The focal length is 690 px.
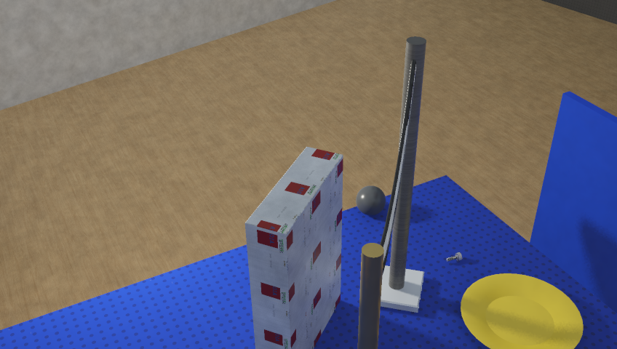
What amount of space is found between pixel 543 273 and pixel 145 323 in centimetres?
67.0

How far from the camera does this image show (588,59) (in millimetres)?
3938

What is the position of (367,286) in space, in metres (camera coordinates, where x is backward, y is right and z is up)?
(-0.727, 0.062, -0.117)

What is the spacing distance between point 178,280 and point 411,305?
1.293 ft

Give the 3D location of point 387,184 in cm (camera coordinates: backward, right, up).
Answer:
(-296.9, 33.8, -4.2)

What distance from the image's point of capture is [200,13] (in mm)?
4071

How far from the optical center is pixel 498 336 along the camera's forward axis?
3.495ft

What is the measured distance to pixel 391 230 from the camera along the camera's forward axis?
2.852 ft

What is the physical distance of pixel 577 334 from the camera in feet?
3.455

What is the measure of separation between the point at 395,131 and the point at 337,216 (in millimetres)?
2351

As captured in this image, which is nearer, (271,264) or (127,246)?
(271,264)

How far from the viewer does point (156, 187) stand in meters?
2.970

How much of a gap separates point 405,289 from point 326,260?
0.191 meters

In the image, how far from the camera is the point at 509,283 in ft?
3.771

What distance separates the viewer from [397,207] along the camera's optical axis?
1.043 meters

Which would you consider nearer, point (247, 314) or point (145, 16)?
point (247, 314)

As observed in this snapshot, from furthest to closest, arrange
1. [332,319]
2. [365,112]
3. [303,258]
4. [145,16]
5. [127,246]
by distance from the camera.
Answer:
[145,16], [365,112], [127,246], [332,319], [303,258]

